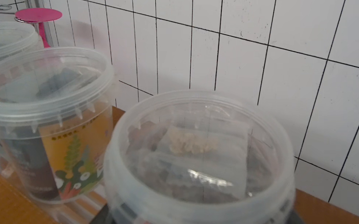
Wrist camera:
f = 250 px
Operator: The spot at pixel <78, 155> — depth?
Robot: 0.141 meters
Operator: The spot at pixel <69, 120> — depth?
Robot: 0.126 meters
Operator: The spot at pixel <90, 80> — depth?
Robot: 0.143 meters
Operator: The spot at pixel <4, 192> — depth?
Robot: 0.158 meters
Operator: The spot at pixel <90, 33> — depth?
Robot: 0.572 meters
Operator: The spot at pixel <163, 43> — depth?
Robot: 0.449 meters
